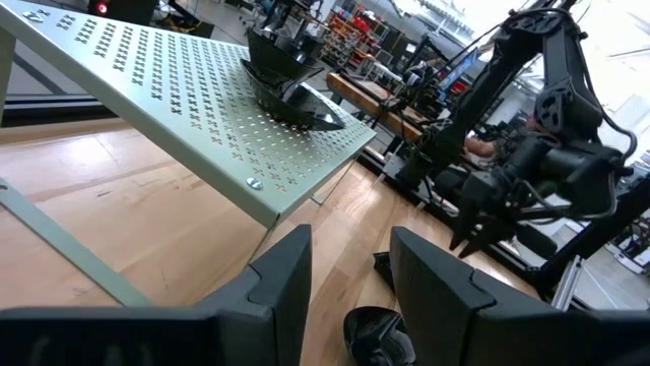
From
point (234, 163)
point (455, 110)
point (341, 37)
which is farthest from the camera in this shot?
point (341, 37)

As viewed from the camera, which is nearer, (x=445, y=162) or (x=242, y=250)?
(x=242, y=250)

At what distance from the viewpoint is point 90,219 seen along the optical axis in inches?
11.31

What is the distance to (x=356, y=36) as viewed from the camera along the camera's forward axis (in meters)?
3.697

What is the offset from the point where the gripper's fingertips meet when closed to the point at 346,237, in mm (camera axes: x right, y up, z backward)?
(19, -57, -384)

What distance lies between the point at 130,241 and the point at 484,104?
650 millimetres

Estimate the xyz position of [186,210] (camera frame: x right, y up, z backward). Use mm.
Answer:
(-154, -27, -357)

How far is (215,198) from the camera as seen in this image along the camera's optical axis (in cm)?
39.9

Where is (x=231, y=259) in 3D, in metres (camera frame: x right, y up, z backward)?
(-0.098, -0.074, -0.334)

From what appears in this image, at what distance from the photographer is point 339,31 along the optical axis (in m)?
3.748

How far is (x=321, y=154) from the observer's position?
0.284 meters

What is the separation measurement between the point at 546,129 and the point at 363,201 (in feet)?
1.055

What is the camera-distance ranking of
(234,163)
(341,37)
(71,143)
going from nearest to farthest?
(234,163)
(71,143)
(341,37)

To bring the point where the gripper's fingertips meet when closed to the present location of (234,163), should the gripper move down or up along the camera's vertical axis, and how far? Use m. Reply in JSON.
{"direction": "up", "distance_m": 0.033}

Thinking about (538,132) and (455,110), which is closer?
(538,132)

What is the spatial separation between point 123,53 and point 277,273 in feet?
0.807

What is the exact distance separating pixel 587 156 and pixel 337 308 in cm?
34.7

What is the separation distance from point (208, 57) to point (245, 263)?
217 millimetres

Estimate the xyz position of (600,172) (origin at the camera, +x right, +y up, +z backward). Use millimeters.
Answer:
(319, 17, -380)

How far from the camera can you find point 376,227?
57.5 cm

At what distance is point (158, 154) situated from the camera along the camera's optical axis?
41.1 centimetres

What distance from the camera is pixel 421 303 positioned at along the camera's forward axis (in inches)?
3.19

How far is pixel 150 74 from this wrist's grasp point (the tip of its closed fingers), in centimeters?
21.0

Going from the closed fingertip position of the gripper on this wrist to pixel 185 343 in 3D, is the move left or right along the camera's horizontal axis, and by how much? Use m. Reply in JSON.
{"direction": "left", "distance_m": 0.025}

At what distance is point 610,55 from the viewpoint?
3.711 m

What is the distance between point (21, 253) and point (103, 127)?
207 mm

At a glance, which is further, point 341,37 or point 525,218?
point 341,37
